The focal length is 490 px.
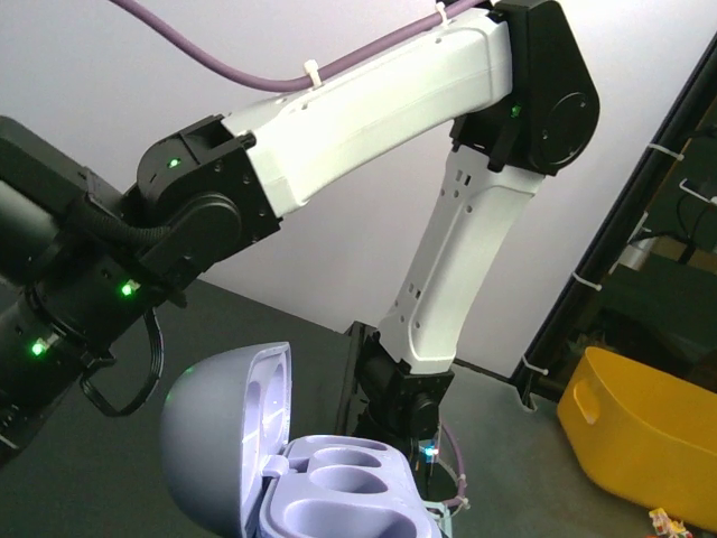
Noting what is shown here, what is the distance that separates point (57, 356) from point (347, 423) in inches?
14.05

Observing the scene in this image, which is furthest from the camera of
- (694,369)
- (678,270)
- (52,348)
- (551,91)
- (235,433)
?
(694,369)

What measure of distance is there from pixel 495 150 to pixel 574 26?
1.304ft

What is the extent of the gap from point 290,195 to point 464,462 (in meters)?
0.441

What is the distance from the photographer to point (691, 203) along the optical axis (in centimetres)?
70.6

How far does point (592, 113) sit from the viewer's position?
13.63 inches

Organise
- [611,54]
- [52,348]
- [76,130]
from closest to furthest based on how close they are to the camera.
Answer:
[52,348], [611,54], [76,130]

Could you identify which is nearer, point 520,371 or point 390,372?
point 390,372

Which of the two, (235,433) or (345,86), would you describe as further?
(345,86)

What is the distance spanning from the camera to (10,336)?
0.251 meters

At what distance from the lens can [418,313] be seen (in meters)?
0.415

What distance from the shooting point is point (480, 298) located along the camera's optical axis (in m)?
0.772

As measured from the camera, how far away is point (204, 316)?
0.657m

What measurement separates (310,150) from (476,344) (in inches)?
23.59

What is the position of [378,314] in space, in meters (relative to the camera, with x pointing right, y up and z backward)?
(0.030, -0.073, -0.789)

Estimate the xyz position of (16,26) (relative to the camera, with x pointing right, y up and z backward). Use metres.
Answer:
(-0.472, 0.334, -0.649)

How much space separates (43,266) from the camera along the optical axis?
236 mm

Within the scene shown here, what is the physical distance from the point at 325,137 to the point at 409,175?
1.432 ft

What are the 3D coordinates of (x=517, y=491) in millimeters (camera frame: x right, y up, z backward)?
(185, -260, -572)

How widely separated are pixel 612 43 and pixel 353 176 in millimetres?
374

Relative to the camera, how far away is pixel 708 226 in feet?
2.397

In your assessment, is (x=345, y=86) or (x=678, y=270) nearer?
(x=345, y=86)

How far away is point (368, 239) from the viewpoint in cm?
74.1
